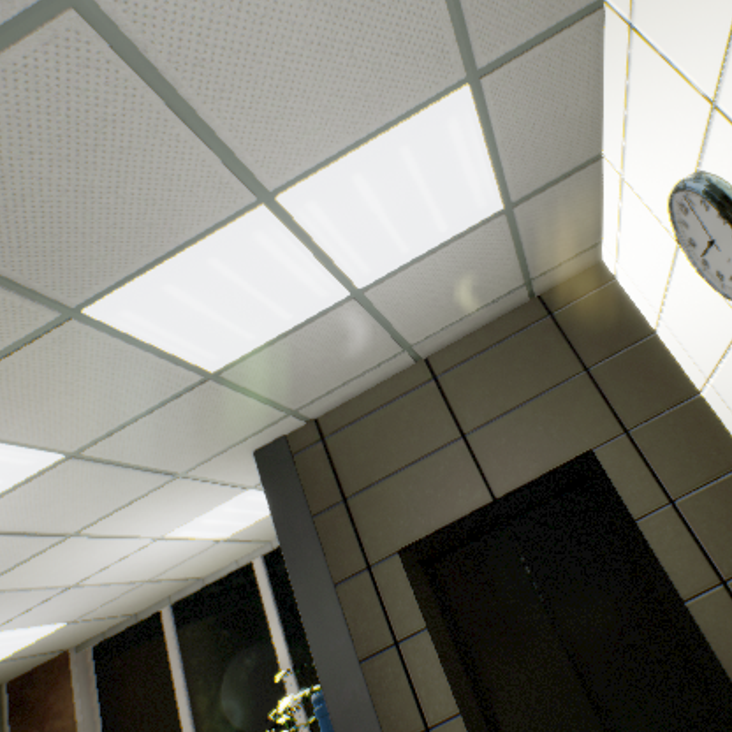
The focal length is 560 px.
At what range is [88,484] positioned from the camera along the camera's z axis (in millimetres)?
4114

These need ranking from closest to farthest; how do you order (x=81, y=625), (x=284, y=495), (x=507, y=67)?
(x=507, y=67) < (x=284, y=495) < (x=81, y=625)

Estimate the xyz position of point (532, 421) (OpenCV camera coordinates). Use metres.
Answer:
(1.19, 0.38, 3.96)

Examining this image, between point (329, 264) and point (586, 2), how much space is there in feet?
5.48

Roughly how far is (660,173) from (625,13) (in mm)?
746

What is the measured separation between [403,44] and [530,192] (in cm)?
134

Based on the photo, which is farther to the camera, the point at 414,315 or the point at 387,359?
the point at 387,359

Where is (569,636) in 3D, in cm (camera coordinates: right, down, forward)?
(130, 168, 363)

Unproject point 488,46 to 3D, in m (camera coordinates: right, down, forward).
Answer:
(0.48, -1.26, 2.07)

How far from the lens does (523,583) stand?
12.5 ft

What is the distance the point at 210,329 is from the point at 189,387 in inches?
23.9

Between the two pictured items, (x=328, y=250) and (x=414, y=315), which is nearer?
(x=328, y=250)

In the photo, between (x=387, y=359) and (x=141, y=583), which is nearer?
(x=387, y=359)

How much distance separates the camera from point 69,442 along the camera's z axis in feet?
11.6

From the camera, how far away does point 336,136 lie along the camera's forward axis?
2210mm

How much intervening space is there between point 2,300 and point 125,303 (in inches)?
17.7

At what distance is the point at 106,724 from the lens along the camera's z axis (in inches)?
305

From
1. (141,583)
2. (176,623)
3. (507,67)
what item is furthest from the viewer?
(176,623)

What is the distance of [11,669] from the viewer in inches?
304

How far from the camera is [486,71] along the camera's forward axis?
7.17 ft

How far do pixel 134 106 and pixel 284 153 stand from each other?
0.56 meters

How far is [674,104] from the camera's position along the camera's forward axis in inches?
78.3

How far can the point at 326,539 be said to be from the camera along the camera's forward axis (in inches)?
169
